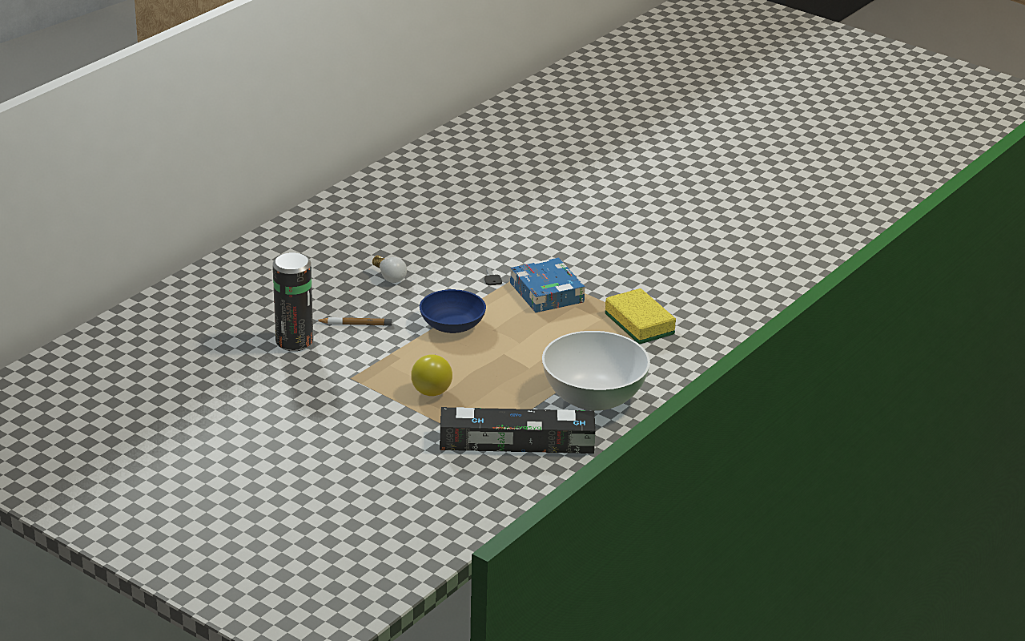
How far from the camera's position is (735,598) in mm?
2665

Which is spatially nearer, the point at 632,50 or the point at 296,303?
the point at 296,303

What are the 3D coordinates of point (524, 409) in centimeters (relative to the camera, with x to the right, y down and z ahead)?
(1.5, 11.8, 282.3)

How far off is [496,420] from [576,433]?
0.350 ft

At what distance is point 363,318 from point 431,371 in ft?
0.726

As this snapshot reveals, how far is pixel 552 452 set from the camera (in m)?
2.805

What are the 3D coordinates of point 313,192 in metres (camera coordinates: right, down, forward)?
(-0.319, -0.205, 3.418)

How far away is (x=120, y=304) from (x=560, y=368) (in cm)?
65.9

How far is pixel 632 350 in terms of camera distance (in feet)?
9.616

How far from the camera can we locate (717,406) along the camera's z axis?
2.426 meters

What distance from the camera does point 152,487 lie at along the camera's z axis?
8.922 feet

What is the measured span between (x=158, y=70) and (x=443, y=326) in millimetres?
544

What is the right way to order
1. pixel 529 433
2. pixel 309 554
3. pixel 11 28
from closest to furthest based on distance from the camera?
pixel 309 554 < pixel 529 433 < pixel 11 28

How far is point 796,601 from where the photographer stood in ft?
9.319

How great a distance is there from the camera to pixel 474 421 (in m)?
2.798

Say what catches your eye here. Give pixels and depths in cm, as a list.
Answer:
- bowl (452, 310): 308.7 cm
- box (547, 284): 311.2 cm

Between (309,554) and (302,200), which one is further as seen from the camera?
(302,200)

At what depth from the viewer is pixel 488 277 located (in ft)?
10.414
